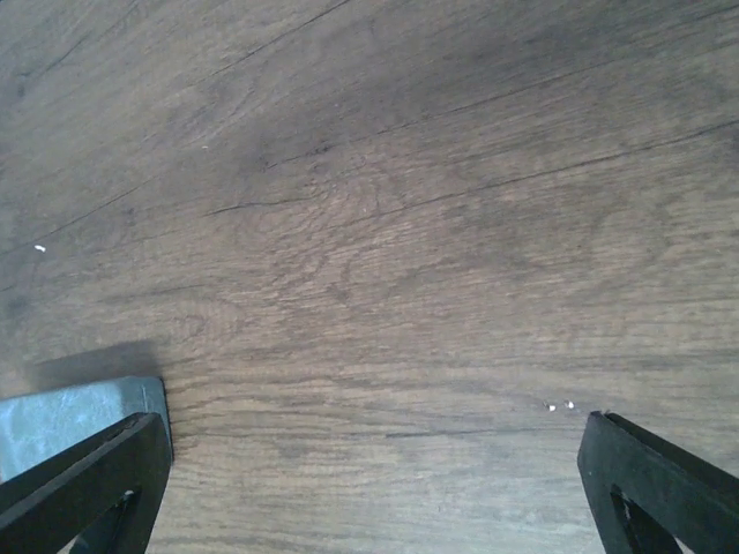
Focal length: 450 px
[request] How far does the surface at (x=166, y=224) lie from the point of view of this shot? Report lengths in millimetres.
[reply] Somewhere near 308 mm.
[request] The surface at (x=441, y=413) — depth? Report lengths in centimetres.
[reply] Close to 21.7 cm.
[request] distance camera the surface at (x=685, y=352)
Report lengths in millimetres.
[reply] Roughly 172 mm.
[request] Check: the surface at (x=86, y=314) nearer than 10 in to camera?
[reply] No.
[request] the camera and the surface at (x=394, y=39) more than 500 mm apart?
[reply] No.
